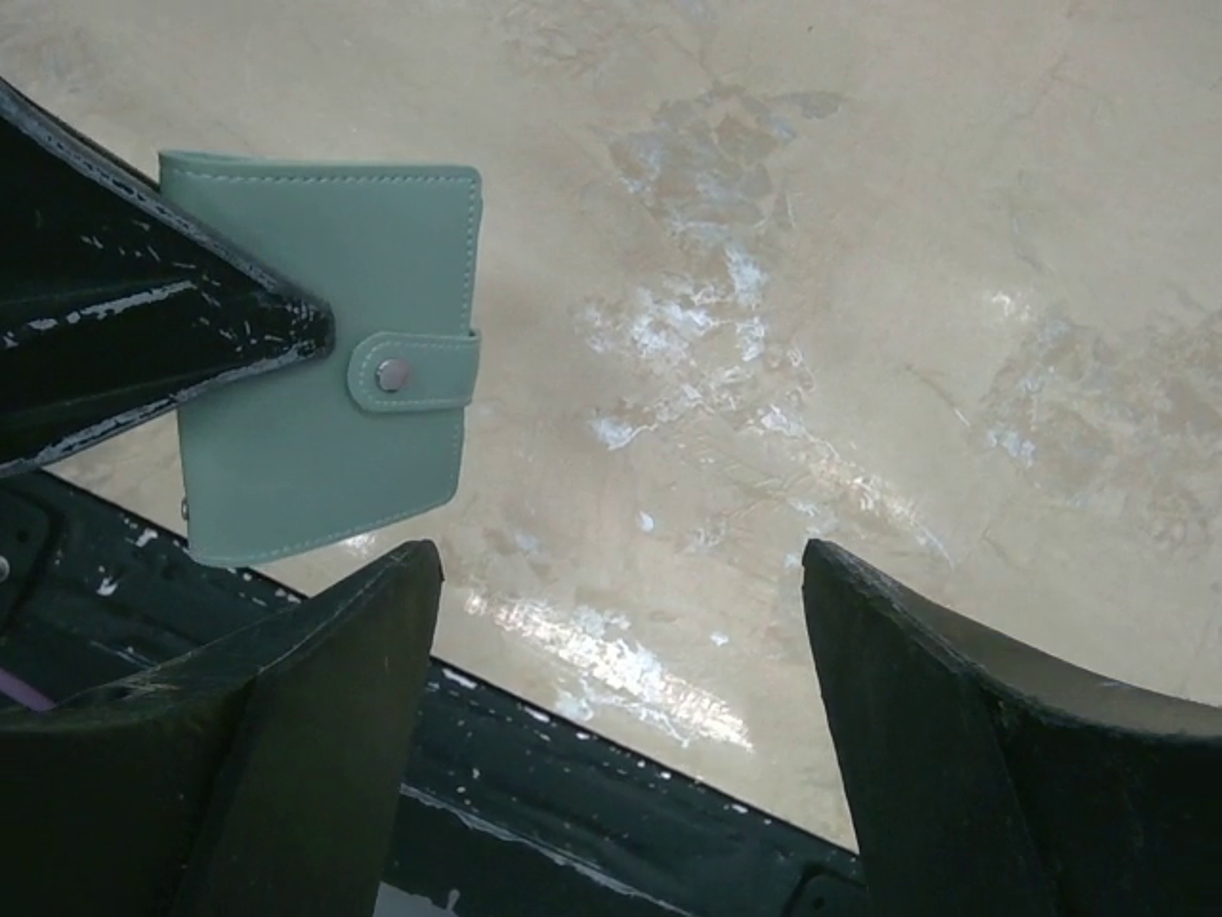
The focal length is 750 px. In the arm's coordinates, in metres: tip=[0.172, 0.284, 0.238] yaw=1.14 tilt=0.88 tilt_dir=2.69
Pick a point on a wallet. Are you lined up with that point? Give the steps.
Wallet: pixel (316, 453)
Spot straight below the gripper: (615, 509)
Error right in the picture ≈ -0.079 m
Error up in the picture ≈ 0.023 m
Picture right, in the arm's axes = (cos(yaw), sin(yaw)) = (cos(1.14), sin(1.14)) = (0.418, 0.909)
Picture up, in the arm's axes = (-sin(yaw), cos(yaw)) = (-0.909, 0.418)
Move = error right × picture right + error up × picture up = -0.079 × (0.418, 0.909) + 0.023 × (-0.909, 0.418) = (-0.054, -0.062) m
Target = tip + move = (0.172, 0.284) + (-0.054, -0.062) = (0.118, 0.222) m
Length of the move = √((-0.054)² + (-0.062)²) = 0.082 m
Lined up (within 0.02 m)? 0.082 ≥ 0.02, so no
